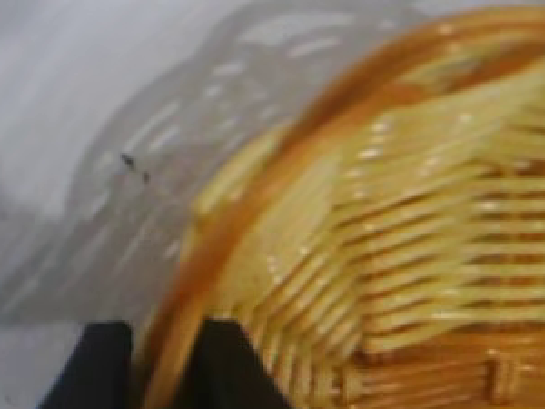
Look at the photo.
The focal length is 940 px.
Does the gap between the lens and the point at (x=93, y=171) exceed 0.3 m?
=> no
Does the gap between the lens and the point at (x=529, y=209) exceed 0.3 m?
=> no
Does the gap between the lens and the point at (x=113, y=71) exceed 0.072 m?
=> yes
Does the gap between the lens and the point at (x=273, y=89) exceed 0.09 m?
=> yes
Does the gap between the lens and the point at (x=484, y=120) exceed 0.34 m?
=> no
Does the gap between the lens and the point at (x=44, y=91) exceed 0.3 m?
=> no
